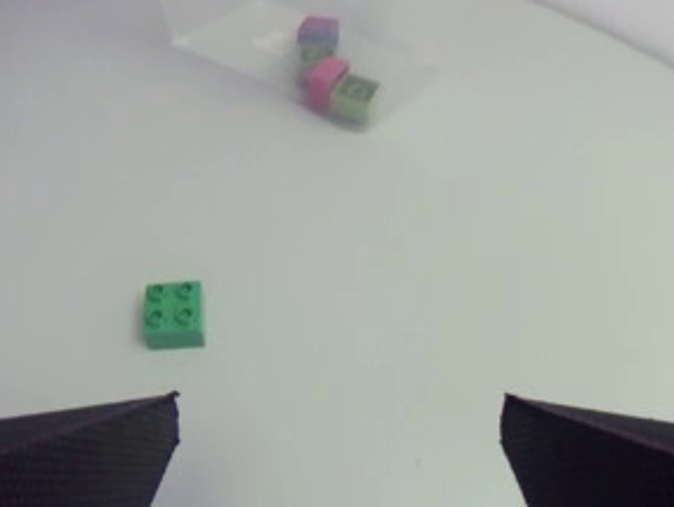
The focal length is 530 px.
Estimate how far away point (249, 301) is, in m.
0.302
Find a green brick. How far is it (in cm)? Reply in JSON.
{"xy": [173, 298], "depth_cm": 27.6}
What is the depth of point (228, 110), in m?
0.404
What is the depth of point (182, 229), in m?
0.328
